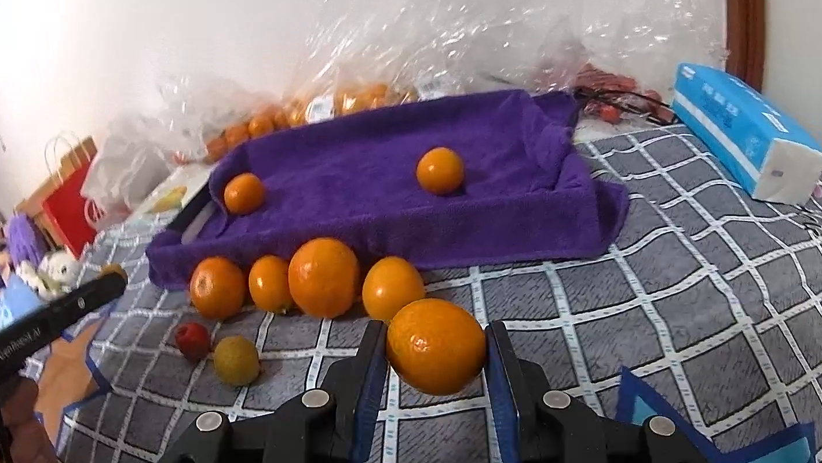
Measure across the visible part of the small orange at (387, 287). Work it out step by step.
Actual size ≈ 3.1 cm
Opposite edges: (364, 304), (415, 269)
Size in the image = √((415 - 364)² + (304 - 269)²) = 62 px
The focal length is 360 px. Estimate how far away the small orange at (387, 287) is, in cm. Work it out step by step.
Depth = focal length × actual size / size in the image = 360 × 3.1 / 62 = 18.0 cm
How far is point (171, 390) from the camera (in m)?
0.157
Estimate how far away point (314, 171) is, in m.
0.340
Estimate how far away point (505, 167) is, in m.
0.275
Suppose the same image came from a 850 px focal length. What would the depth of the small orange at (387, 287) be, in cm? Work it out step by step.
Depth = focal length × actual size / size in the image = 850 × 3.1 / 62 = 42.5 cm
